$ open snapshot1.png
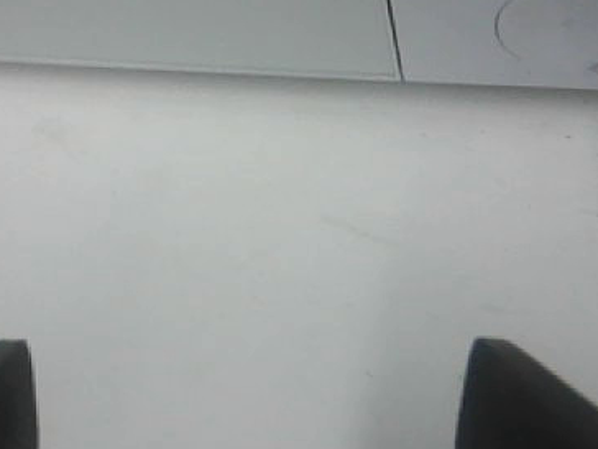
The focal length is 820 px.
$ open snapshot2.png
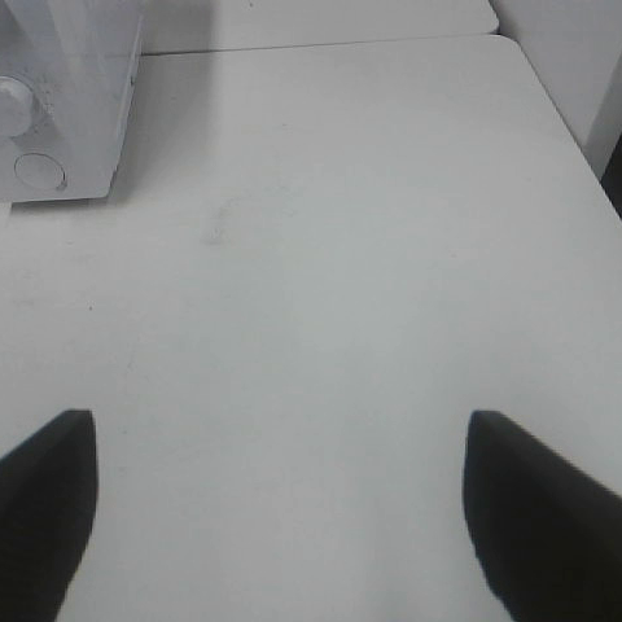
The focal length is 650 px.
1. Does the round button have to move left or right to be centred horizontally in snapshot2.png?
right
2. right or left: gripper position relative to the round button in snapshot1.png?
left
